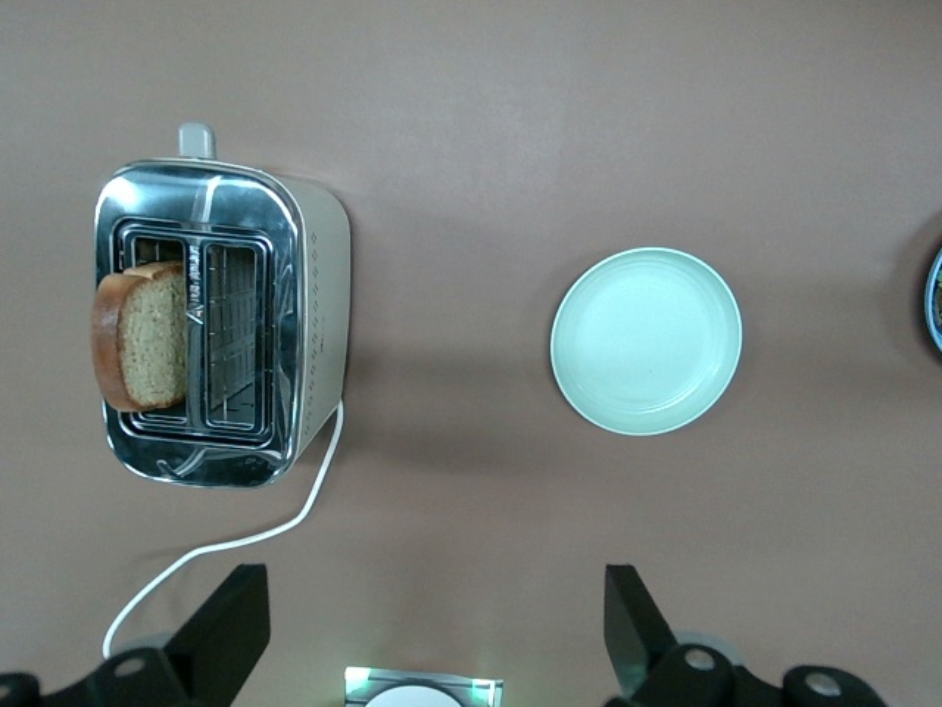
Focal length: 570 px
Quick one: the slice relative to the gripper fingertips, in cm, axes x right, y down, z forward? (-22.3, -9.5, 22.9)
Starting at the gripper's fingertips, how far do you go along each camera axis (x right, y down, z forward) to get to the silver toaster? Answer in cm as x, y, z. (-14.4, -14.9, 24.4)
